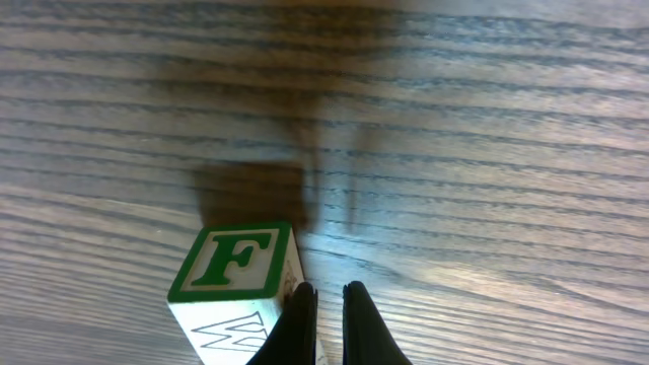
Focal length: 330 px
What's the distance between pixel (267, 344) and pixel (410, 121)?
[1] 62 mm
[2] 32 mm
[1] 62 mm
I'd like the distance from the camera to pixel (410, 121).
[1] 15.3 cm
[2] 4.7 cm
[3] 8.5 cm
[3] 8.5 cm
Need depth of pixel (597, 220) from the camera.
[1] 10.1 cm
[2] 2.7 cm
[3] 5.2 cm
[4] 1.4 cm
[1] 10.1 cm
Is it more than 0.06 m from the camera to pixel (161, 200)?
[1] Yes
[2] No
[1] Yes
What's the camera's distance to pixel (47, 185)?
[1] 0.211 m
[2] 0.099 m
[2] 0.099 m
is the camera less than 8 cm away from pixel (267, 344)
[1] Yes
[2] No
[1] Yes
